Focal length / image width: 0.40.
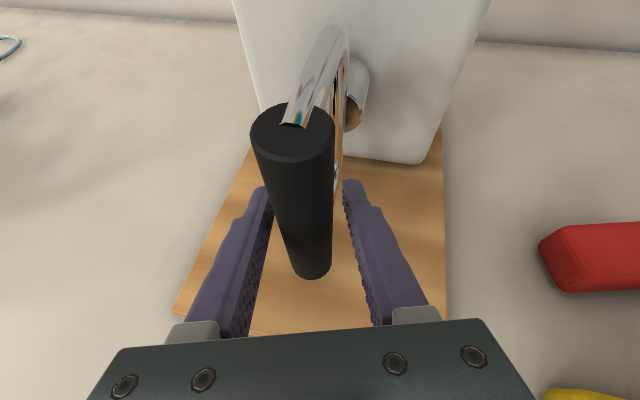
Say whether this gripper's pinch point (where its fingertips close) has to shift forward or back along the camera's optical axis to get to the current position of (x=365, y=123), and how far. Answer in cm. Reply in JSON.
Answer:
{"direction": "forward", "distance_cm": 6.4}

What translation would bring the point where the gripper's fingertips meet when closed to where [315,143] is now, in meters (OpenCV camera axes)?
(0.006, -0.014, -0.084)

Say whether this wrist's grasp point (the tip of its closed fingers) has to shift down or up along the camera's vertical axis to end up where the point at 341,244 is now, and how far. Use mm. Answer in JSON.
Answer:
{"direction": "down", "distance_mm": 40}

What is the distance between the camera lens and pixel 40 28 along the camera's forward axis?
0.502 m

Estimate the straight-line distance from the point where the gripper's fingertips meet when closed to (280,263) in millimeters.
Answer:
79

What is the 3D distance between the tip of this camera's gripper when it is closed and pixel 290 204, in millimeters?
67

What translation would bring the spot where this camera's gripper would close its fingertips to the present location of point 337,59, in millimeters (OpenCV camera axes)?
(14, -55, -54)

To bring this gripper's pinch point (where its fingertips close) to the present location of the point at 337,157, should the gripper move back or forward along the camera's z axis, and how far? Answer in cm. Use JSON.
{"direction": "forward", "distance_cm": 3.8}

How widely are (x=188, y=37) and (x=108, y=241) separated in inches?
14.87

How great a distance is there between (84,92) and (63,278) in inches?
11.38

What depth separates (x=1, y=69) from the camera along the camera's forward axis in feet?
1.411

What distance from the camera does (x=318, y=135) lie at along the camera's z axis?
0.085 m

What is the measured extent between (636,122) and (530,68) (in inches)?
5.34

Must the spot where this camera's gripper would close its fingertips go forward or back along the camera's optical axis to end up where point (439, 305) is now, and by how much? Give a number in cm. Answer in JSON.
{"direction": "forward", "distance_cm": 3.0}

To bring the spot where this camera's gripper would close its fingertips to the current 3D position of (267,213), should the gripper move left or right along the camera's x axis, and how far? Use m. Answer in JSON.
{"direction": "left", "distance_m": 0.020}

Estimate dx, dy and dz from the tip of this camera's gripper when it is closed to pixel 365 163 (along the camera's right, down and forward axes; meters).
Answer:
(0.053, -0.033, 0.105)

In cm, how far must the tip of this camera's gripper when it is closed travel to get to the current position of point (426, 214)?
12.4

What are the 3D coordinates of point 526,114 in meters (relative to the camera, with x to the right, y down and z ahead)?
(0.251, -0.104, 0.332)

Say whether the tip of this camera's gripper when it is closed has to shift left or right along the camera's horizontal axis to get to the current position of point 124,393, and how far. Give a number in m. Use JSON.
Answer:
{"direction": "left", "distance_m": 0.029}

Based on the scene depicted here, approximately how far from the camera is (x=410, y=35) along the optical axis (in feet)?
0.551
